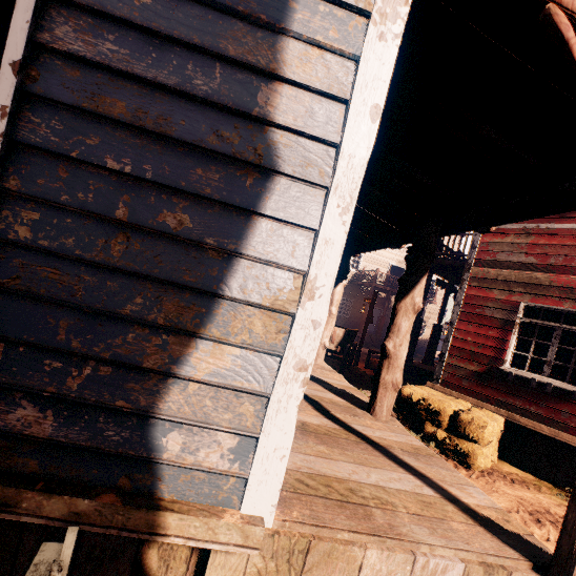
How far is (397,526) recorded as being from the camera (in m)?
1.98

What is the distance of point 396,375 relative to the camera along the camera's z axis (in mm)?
4097

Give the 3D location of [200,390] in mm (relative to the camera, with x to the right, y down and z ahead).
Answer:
(-432, 504, 1604)

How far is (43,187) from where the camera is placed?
1.45m

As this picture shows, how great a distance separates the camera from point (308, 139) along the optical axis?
1682 mm

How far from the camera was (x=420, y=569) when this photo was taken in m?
1.82

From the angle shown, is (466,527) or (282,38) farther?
(466,527)

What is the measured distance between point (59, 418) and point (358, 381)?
10.6 m

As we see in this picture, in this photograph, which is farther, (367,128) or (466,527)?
(466,527)

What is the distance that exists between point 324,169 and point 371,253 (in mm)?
28099

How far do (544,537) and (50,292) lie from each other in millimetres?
6241

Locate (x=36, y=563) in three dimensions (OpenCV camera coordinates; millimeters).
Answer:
(-1019, 1117, 1257)

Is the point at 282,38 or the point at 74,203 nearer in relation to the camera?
the point at 74,203

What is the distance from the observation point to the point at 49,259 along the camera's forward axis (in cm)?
147

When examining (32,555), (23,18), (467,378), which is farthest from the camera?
(467,378)

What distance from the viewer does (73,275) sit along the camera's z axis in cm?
149

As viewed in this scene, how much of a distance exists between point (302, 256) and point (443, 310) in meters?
13.5

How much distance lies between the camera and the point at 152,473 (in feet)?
5.14

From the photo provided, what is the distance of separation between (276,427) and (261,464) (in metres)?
0.20

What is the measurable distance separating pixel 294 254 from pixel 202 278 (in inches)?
18.2

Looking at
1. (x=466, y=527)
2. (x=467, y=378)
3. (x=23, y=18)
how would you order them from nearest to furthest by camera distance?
(x=23, y=18)
(x=466, y=527)
(x=467, y=378)

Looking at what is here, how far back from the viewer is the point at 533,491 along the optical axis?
233 inches

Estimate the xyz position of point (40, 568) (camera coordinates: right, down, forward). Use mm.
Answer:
(-993, 1123, 1246)
